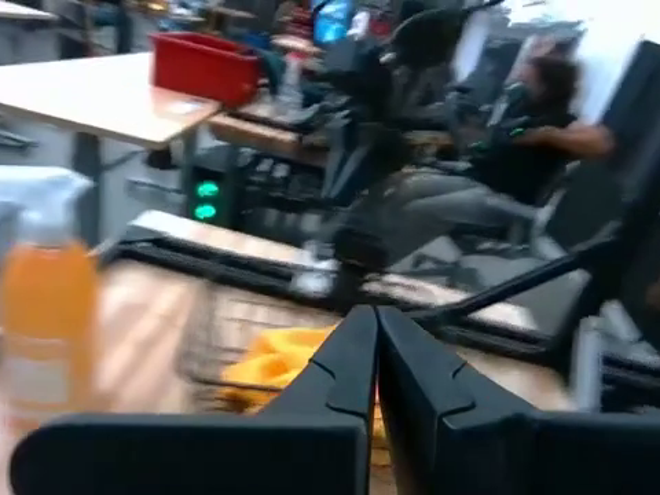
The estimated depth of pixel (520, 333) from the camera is 0.76 m.
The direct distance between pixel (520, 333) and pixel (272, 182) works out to 1.85 m.
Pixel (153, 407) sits 0.49 m from the camera.
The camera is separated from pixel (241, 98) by 2.12 m.
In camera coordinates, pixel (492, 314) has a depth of 0.81 m.
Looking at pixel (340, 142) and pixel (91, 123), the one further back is pixel (91, 123).
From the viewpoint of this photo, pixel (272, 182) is 2.42 m away.
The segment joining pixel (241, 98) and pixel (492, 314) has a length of 1.71 m.
